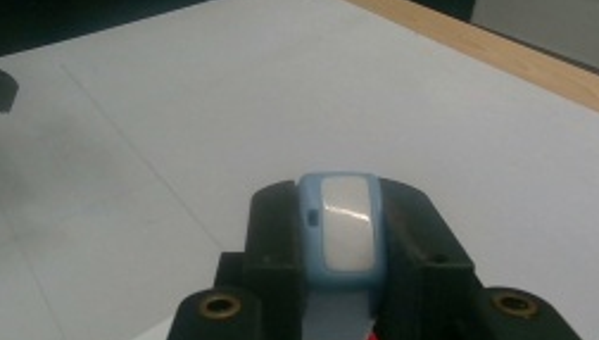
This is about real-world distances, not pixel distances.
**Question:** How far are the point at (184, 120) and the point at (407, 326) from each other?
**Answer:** Roughly 333 millimetres in a straight line.

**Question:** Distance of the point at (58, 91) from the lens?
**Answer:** 421 millimetres, roughly.

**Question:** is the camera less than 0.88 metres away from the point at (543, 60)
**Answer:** Yes.

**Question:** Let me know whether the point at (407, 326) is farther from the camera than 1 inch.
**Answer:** Yes.

